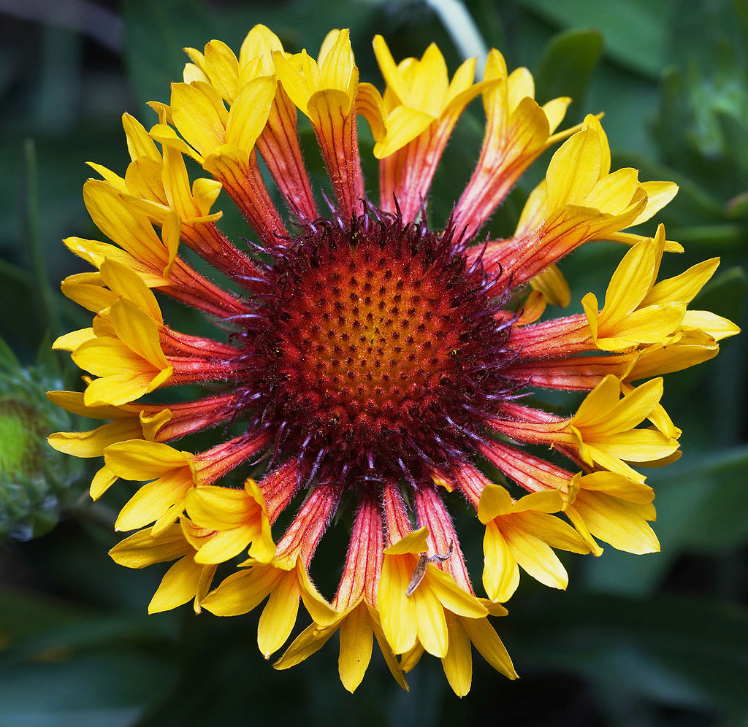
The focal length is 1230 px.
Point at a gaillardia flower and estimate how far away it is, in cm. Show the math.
Pixel: (369, 349)
Endpoints: (96, 166), (657, 548)
Apparent size = √((657 − 96)² + (548 − 166)²) = 679 px
True size ≈ 6.7 cm
Distance = focal length × true size ÷ apparent size = 1230 × 6.7 ÷ 679 = 12.1 cm
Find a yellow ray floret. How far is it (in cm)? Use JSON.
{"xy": [350, 644], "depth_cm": 11.4}
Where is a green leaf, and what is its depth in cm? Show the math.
Pixel: (567, 65)
Endpoints: (542, 102), (592, 28)
Apparent size = √((592 − 542)² + (102 − 28)²) = 89 px
True size ≈ 1.1 cm
Distance = focal length × true size ÷ apparent size = 1230 × 1.1 ÷ 89 = 15.2 cm
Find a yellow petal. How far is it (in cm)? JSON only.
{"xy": [355, 646], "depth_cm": 11.4}
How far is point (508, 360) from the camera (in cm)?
12.4
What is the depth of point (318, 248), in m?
0.13
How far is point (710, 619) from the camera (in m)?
0.17
